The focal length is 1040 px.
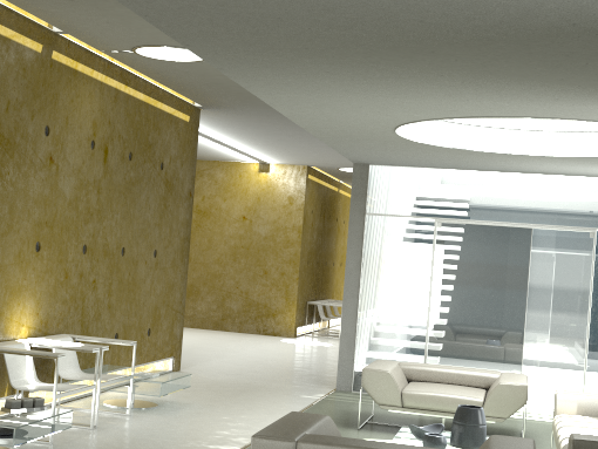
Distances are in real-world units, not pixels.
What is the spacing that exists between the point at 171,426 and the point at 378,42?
4520mm

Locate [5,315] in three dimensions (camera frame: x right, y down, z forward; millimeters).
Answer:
(-2389, 744, 8344)

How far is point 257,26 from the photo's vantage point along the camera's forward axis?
5.38 metres

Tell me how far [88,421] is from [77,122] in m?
2.73

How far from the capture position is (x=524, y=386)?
30.2 feet

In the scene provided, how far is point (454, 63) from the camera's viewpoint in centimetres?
600

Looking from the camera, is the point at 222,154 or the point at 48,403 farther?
the point at 222,154

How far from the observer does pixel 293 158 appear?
1876 cm

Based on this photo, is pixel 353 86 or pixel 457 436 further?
pixel 457 436

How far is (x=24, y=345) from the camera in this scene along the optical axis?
829 cm

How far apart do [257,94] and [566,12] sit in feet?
10.9

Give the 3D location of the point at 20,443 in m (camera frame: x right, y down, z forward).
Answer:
(-1.81, 1.43, 6.66)

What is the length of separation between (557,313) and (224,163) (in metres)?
9.66

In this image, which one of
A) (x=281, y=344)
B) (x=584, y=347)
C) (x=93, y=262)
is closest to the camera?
(x=93, y=262)

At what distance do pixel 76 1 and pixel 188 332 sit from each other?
12.0 m

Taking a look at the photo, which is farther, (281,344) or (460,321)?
(281,344)

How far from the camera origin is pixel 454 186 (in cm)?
1216

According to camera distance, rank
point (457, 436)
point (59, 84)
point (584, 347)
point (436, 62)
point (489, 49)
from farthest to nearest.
point (584, 347) > point (59, 84) > point (457, 436) > point (436, 62) > point (489, 49)

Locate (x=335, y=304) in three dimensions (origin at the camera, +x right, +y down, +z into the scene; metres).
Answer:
(0.75, 1.62, 21.17)

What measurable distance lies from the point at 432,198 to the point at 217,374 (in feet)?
11.2

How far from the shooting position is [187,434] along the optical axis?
28.0ft

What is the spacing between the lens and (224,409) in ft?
33.0

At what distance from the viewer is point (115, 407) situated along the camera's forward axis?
963 centimetres
